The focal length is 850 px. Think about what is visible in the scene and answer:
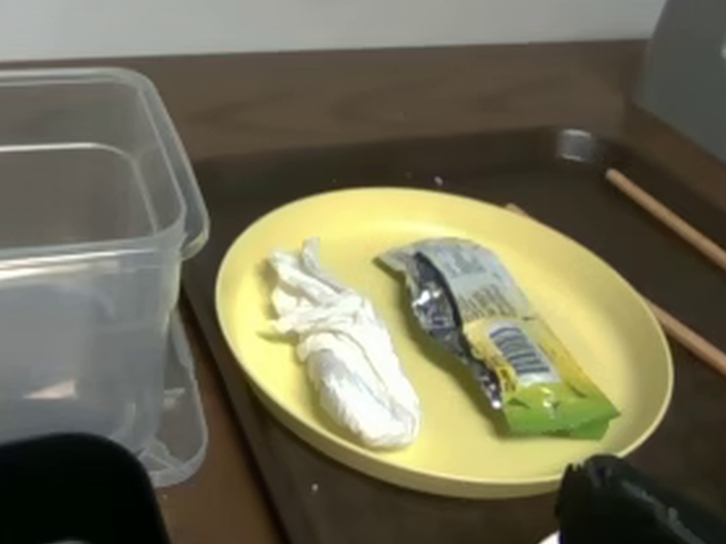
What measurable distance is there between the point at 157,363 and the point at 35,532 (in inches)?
2.57

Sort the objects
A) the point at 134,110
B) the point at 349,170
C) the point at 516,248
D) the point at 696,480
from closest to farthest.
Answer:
the point at 134,110
the point at 696,480
the point at 516,248
the point at 349,170

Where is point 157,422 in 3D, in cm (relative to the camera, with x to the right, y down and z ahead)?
(-7.4, 5.4, 29.8)

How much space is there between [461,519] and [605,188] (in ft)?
0.874

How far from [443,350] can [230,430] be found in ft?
0.334

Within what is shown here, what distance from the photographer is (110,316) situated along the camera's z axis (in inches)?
9.97

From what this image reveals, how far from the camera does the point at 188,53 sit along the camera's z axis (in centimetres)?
59.6

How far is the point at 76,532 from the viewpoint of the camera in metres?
0.264

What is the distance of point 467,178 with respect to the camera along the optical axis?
0.498 m

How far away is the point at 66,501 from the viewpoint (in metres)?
0.257

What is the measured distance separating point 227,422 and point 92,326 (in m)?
0.084

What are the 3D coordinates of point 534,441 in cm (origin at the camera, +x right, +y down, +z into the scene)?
(6.1, 6.2, 33.8)

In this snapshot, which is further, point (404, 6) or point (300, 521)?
point (404, 6)

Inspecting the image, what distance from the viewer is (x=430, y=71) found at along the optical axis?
2.056 ft

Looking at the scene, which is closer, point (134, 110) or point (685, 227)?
point (134, 110)

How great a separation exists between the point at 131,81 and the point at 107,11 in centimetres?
27.6

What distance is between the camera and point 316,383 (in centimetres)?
32.6

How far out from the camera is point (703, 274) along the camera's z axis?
45.7 centimetres

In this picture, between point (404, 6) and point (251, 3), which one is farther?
point (404, 6)

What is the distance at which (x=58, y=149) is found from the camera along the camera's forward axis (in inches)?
13.07

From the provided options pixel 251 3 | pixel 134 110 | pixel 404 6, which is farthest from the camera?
pixel 404 6

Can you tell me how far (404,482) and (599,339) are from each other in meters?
0.127

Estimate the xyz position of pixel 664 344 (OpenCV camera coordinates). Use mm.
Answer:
(118, 28, 369)
